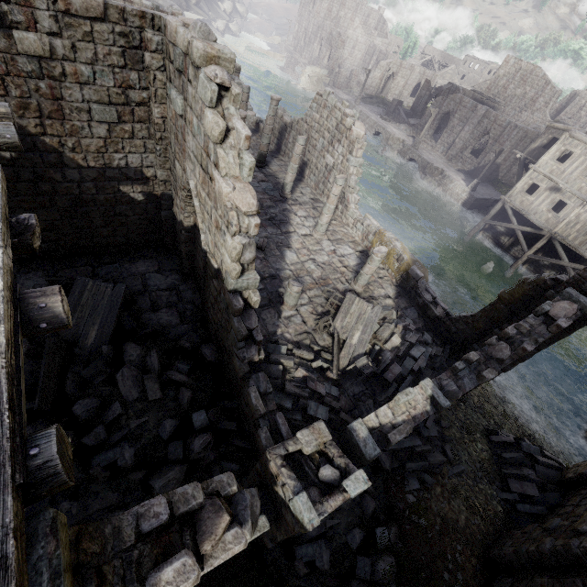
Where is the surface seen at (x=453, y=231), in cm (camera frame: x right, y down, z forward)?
(1592, -616, 2919)

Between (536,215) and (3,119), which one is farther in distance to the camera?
(536,215)

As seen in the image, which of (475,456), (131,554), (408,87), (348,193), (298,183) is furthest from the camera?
(408,87)

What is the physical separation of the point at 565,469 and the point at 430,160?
3606cm

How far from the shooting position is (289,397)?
26.5 ft

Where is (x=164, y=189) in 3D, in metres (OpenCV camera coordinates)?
(-4.19, -3.39, 9.55)

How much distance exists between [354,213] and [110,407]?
14013 mm

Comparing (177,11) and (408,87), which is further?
(408,87)

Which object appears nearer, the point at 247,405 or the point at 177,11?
the point at 247,405

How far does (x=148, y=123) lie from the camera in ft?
27.4

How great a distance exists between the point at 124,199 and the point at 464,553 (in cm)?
1433

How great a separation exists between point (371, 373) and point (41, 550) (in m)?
9.87

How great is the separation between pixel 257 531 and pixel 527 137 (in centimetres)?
4689

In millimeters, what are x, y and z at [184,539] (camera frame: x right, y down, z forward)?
(-1146, 2596, 3094)

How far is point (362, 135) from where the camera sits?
14773 millimetres

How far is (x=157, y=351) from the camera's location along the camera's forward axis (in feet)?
27.1

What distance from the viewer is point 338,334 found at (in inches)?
419

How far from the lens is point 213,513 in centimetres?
348

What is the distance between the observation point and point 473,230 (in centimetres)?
2773

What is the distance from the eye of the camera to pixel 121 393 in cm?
694

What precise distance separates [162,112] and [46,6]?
2663 mm

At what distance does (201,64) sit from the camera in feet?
18.6

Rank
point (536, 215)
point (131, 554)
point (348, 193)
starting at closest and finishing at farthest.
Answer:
point (131, 554)
point (348, 193)
point (536, 215)
